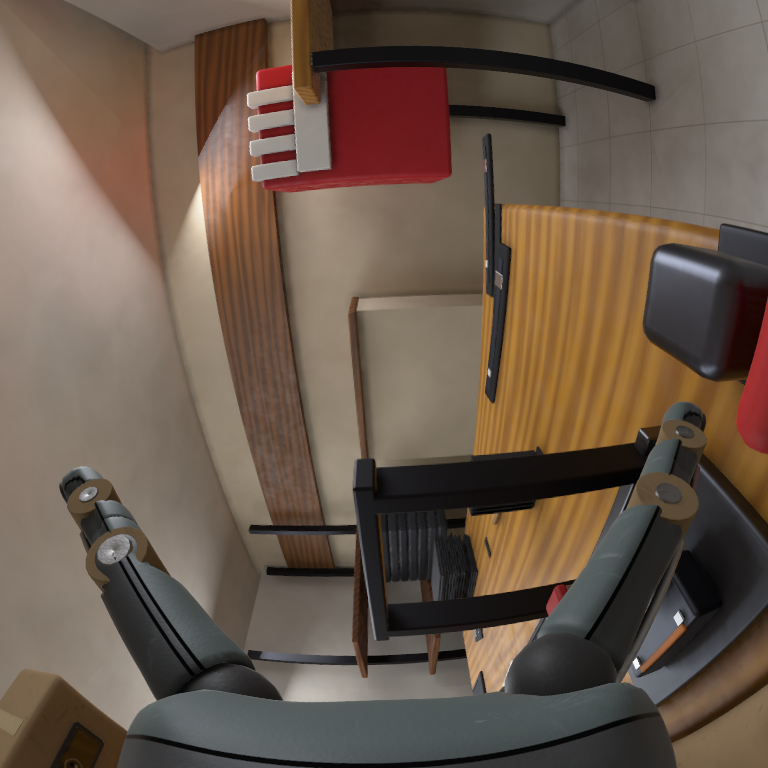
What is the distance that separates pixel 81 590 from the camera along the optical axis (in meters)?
1.075

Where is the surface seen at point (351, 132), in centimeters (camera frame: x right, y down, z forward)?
(-11.7, -90.4, 119.2)

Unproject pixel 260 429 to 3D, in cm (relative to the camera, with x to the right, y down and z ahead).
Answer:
(-78.6, 29.0, 237.7)

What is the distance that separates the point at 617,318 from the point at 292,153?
126.9 cm

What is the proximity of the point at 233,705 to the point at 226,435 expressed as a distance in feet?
8.791

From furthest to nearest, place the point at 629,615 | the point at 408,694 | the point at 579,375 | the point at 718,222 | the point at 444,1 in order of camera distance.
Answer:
the point at 408,694 → the point at 444,1 → the point at 718,222 → the point at 579,375 → the point at 629,615

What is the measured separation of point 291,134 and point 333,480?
216.3cm

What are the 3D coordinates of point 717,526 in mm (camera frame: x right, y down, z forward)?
(278, 119, 224)

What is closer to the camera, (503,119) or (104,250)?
(104,250)

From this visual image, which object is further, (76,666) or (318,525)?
(318,525)

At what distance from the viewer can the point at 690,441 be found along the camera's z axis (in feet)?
0.244

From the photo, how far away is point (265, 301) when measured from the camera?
6.618 feet

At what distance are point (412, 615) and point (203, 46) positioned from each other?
2482mm

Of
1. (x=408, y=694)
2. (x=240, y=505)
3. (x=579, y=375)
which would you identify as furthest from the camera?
(x=240, y=505)

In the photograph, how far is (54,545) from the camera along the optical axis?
39.20 inches

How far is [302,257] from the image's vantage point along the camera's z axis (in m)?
1.986

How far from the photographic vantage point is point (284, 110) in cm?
114.1

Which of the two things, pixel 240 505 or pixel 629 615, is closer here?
pixel 629 615

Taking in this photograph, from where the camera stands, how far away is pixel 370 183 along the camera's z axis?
1.520 meters

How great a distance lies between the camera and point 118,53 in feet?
3.702

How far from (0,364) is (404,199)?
1935 millimetres

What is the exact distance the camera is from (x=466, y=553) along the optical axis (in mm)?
1320

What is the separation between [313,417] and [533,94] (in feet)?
7.646
